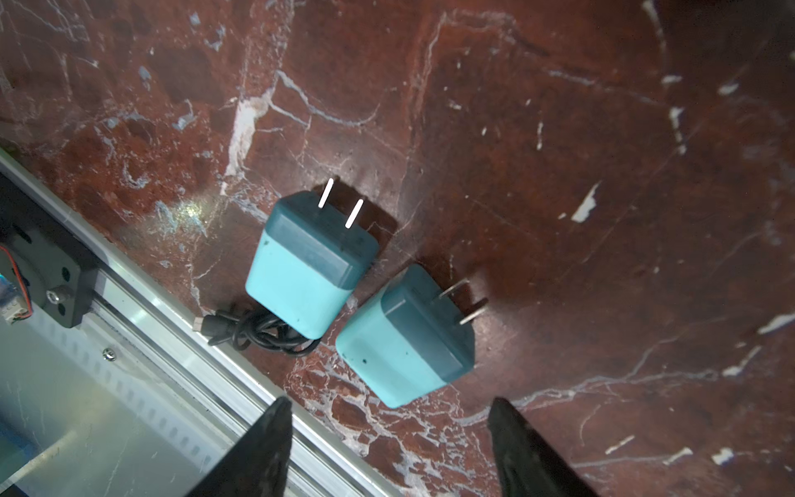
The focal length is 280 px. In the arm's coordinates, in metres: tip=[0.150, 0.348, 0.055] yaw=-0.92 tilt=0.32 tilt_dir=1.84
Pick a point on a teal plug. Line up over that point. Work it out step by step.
Teal plug: pixel (316, 251)
Where the gripper would land: (398, 369)
Error right in the image ≈ -0.031 m
Error up in the image ≈ 0.044 m
Image right, in the arm's axes = (cos(yaw), sin(yaw)) = (cos(-0.92), sin(-0.92)) = (0.606, -0.796)
Image up, in the arm's axes = (-sin(yaw), cos(yaw)) = (0.796, 0.606)
Move = error right × image right + error up × image up = -0.031 × (0.606, -0.796) + 0.044 × (0.796, 0.606) = (0.016, 0.051) m
New position = tip + move = (0.150, 0.348) + (0.016, 0.051) = (0.166, 0.399) m
Length of the move = √(0.016² + 0.051²) = 0.053 m
Already lined up (within 0.02 m)? 0.053 ≥ 0.02, so no
